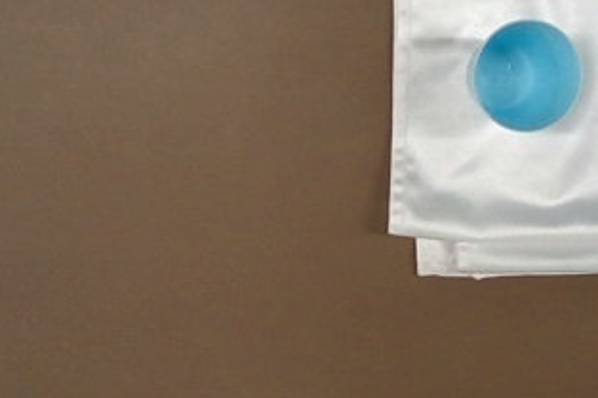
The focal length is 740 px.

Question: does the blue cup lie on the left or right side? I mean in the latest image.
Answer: Right.

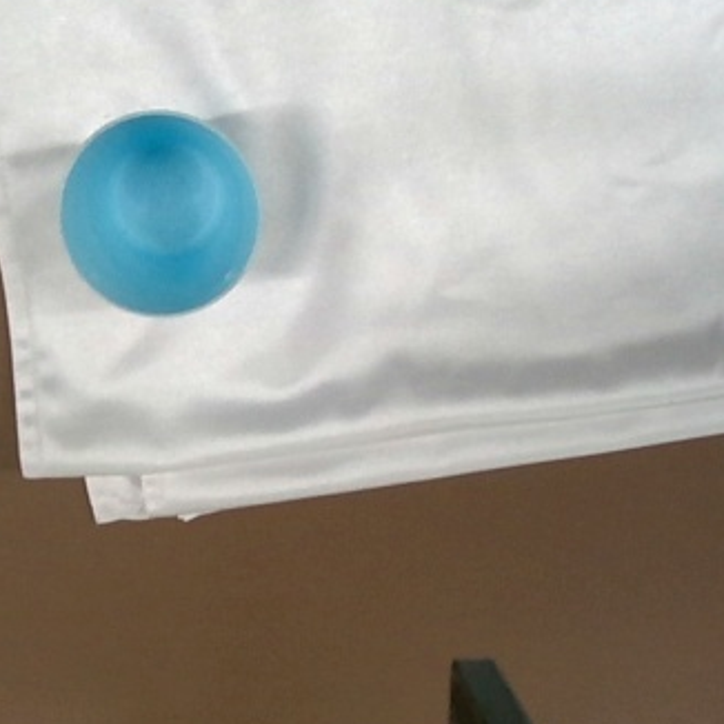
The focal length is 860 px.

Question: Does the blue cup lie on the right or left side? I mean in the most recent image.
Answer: Left.

